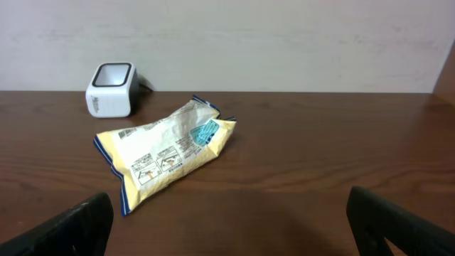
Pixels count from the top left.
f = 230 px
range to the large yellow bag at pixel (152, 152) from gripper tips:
24.4 centimeters
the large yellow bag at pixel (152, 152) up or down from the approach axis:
down
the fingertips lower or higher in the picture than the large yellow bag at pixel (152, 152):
lower
